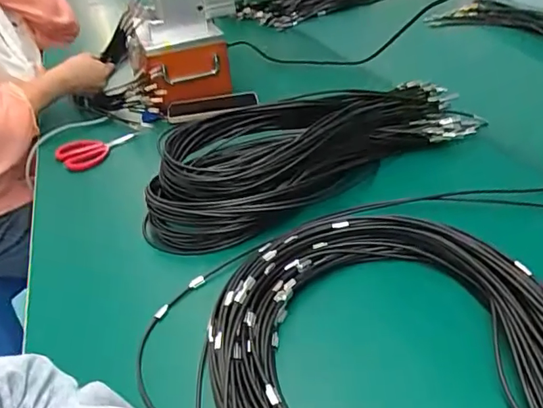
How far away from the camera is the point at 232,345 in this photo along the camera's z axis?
0.424 meters

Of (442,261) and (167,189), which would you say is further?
(167,189)

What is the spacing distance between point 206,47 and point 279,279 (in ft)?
1.881

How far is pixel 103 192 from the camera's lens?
2.634 feet

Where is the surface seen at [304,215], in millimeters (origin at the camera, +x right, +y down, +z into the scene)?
(40, 14, 611)

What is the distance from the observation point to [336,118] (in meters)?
0.677

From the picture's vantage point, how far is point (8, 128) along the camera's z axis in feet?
2.705

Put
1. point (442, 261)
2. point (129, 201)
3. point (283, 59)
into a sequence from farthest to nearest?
point (283, 59)
point (129, 201)
point (442, 261)

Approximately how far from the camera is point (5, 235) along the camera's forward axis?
0.970m

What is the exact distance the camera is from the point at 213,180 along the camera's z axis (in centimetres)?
59.8

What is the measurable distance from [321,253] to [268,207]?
0.296ft

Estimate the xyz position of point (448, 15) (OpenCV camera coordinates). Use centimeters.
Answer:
(44.5, -47.3, 123.9)

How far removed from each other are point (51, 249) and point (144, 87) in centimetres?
32.9

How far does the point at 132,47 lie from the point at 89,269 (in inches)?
19.21

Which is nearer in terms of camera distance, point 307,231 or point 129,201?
point 307,231

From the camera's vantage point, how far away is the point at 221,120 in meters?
0.727

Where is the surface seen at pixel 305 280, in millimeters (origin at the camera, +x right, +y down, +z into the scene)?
(35, 77, 503)

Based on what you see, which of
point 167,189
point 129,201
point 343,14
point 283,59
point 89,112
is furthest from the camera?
point 343,14

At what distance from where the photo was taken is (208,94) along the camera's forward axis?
3.193 ft

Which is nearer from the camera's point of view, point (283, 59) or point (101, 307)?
point (101, 307)

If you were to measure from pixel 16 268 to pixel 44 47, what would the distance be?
483mm

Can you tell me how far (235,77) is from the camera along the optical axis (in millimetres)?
1244

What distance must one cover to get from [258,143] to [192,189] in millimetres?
145
